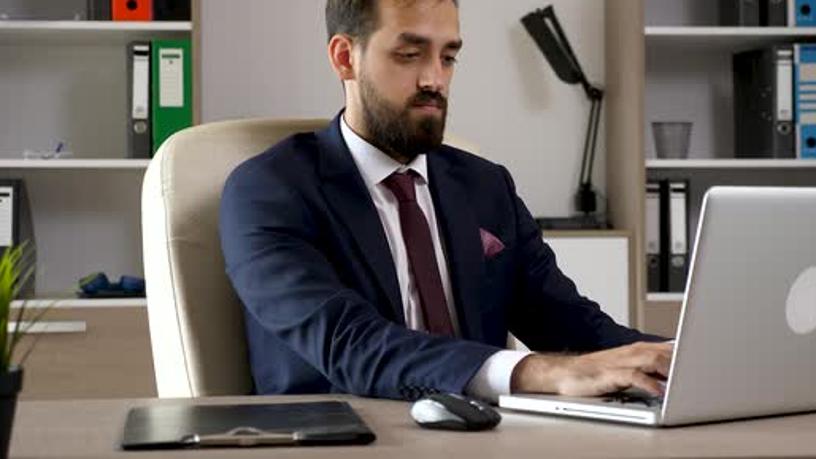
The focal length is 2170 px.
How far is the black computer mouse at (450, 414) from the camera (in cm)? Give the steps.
Endpoints: (410, 410), (501, 416)
Actual span: about 11.8 cm
Apparent span = sqrt((501 - 410)^2 + (416 - 410)^2) = 91 px
Depth = focal length * actual span / apparent span = 2170 * 11.8 / 91 = 281.4 cm
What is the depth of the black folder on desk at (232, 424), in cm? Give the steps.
Endpoints: (123, 426), (364, 421)
Actual span: about 30.6 cm
Apparent span = sqrt((364 - 123)^2 + (426 - 421)^2) = 241 px
Depth = focal length * actual span / apparent span = 2170 * 30.6 / 241 = 275.5 cm
